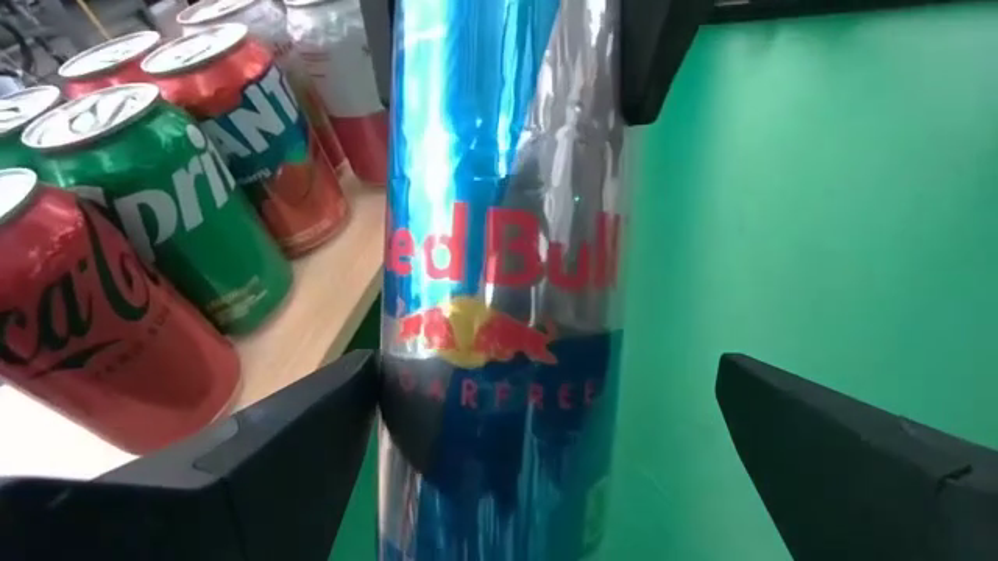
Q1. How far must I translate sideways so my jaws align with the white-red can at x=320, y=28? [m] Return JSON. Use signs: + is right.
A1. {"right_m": -0.111}

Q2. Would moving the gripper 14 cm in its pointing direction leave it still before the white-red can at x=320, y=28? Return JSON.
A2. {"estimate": true}

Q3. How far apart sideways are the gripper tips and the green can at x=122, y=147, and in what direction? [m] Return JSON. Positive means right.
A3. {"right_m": -0.165}

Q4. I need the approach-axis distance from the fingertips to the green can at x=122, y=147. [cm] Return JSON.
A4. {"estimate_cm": 11.3}

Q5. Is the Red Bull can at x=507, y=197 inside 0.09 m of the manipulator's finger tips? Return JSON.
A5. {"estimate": true}

